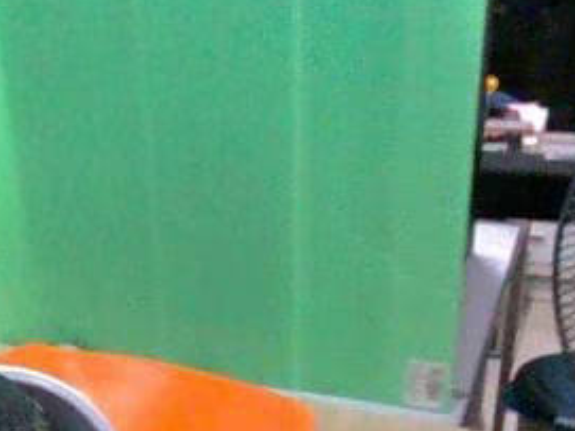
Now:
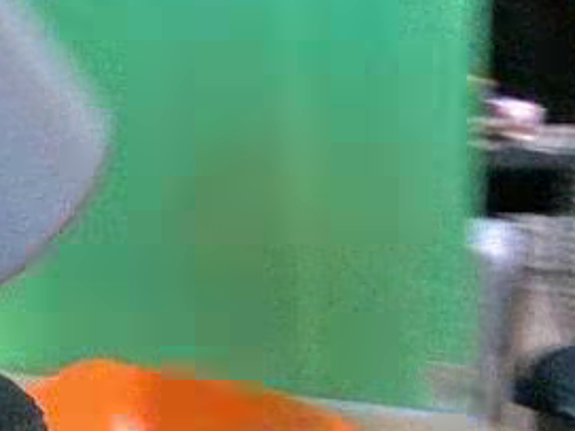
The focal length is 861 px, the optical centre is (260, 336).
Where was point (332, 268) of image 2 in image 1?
[323, 259]
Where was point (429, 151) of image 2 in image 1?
[428, 147]
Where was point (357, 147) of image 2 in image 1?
[356, 138]
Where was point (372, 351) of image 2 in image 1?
[358, 345]
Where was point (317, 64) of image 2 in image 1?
[321, 52]
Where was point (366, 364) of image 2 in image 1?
[351, 357]
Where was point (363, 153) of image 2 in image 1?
[362, 145]
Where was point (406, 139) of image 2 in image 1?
[405, 133]
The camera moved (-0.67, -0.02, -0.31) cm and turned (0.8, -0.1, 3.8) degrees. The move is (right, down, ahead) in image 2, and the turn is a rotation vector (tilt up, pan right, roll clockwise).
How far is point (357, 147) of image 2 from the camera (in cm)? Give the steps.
Match in image 1: (356, 138)
Lens distortion: small
With the camera's turn undone = (356, 138) rotated by (-0.8, 0.1, -3.8) degrees = (344, 145)
Parallax in x = 344 - 357 = -13 px
Pixels from centre = 344 - 260 = 84 px
Depth = (focal length * move right - pixels from centre * move ahead) / parallax = (861 * (-0.67) - 84 * (-0.31)) / (-13) = (-576.87 - (-26.04)) / (-13) = -550.83 / (-13) = 42.4 cm
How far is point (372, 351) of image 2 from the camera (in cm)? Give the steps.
Match in image 1: (358, 345)
Lens distortion: small
With the camera's turn undone = (358, 345) rotated by (-0.8, 0.1, -3.8) degrees = (360, 350)
Parallax in x = 360 - 372 = -12 px
Pixels from centre = 360 - 260 = 100 px
Depth = (focal length * move right - pixels from centre * move ahead) / parallax = (861 * (-0.67) - 100 * (-0.31)) / (-12) = (-576.87 - (-31)) / (-12) = -545.87 / (-12) = 45.5 cm
